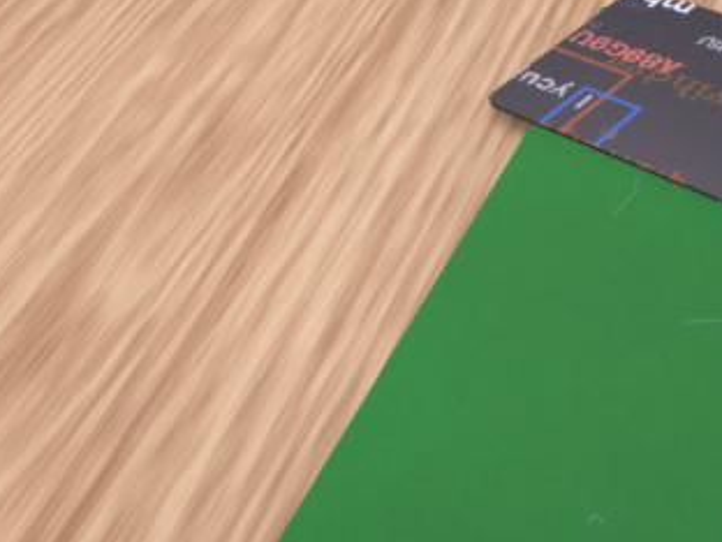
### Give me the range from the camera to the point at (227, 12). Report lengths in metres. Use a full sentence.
The estimated depth of the point at (227, 12) from the camera is 0.313 m.

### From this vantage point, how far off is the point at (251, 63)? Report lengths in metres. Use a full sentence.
The point at (251, 63) lies at roughly 0.294 m from the camera.

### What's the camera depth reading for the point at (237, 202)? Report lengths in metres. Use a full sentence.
In this image, the depth of the point at (237, 202) is roughly 0.255 m.

